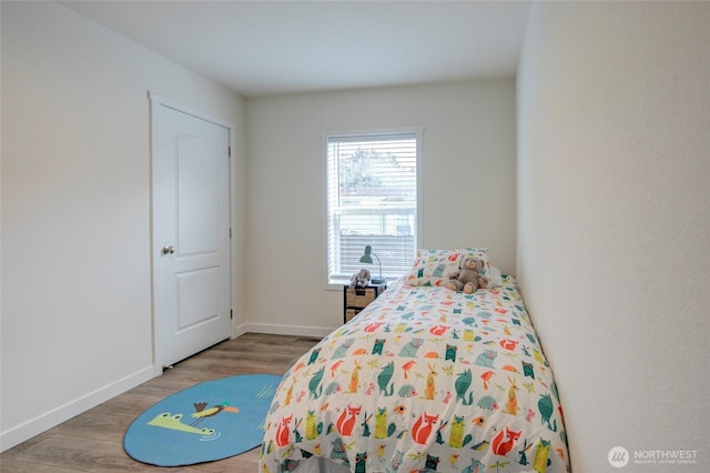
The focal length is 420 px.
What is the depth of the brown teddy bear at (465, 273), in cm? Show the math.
Edge pixels: (447, 281), (488, 281)
Actual size: about 29.1 cm
Apparent size = 488 - 447 = 41 px
Depth = focal length * actual size / apparent size = 420 * 29.1 / 41 = 298.1 cm
